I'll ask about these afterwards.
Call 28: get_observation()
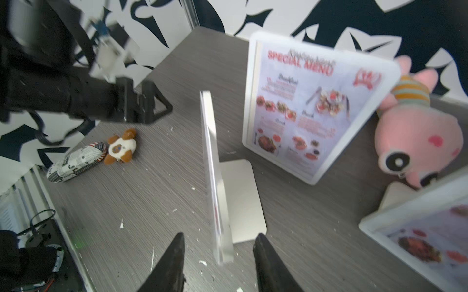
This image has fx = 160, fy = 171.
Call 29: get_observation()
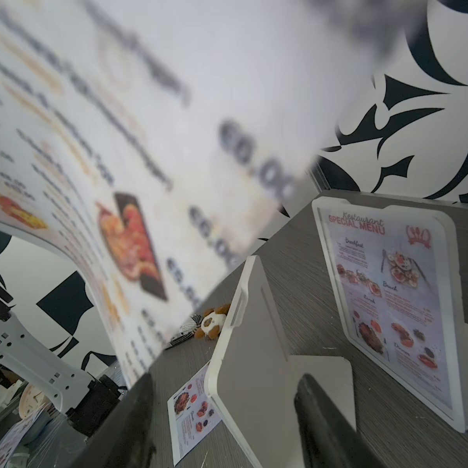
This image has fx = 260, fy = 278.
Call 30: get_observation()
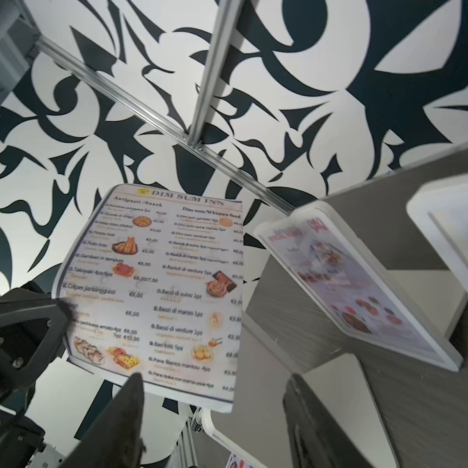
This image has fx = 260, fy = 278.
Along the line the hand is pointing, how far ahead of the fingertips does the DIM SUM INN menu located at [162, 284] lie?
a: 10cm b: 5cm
a
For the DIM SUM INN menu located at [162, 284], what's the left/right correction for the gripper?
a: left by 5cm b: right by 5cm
a
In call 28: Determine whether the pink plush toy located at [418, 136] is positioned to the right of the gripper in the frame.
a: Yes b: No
a
